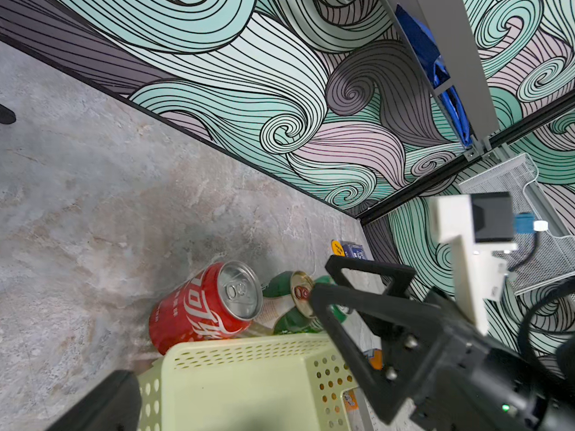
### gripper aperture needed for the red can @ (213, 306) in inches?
2

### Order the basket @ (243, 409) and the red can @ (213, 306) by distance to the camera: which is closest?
red can

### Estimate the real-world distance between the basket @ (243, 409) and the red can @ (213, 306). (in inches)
7

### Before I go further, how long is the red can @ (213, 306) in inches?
5

